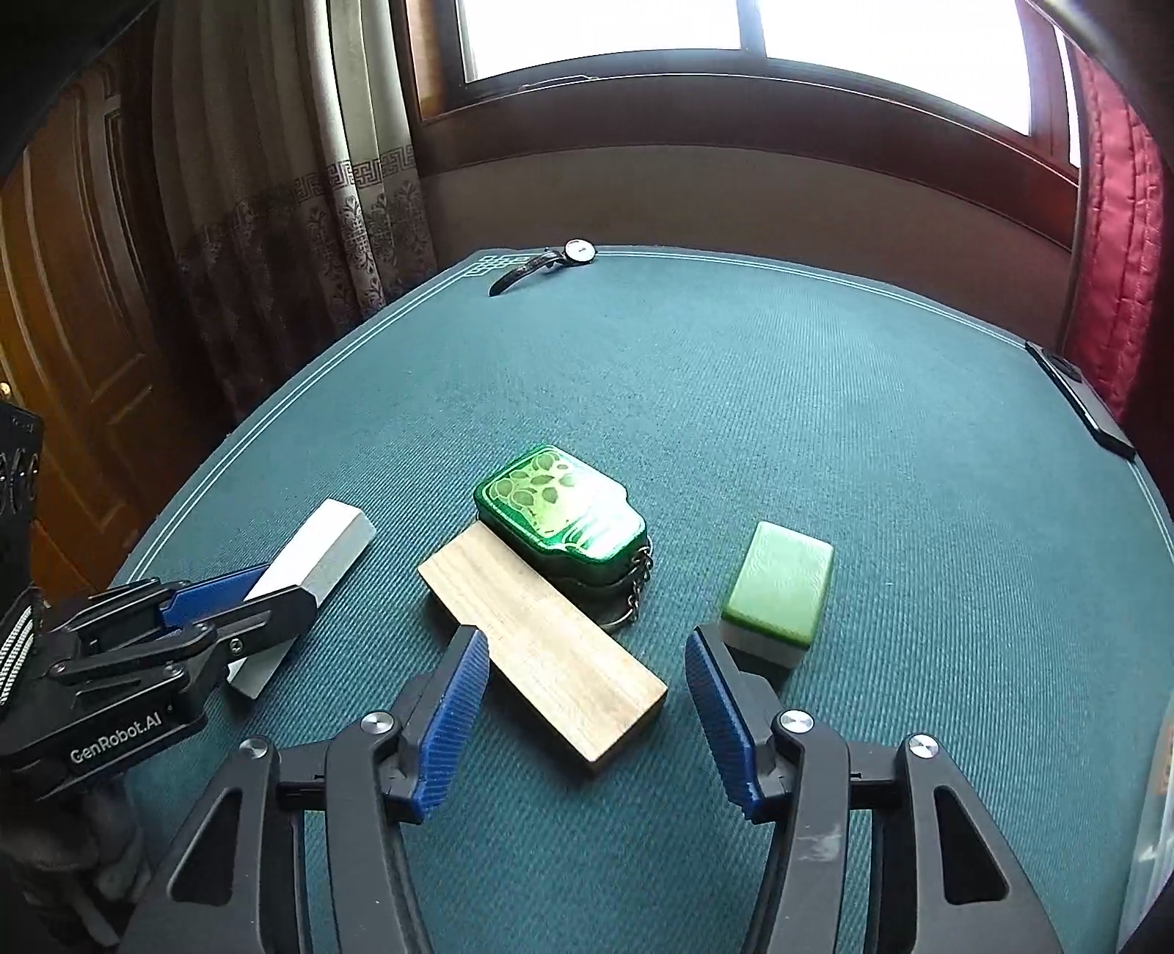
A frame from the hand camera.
What width must the gripper clear to close on the wooden block near <580, 680>? Use a full sentence. The span of the wooden block near <580, 680> from edge to edge is 3.0 centimeters.
Along the viewing direction, how far away is the wooden block near <580, 680>? Use a full sentence. The picture puts the wooden block near <580, 680> at a depth of 12.0 centimeters.
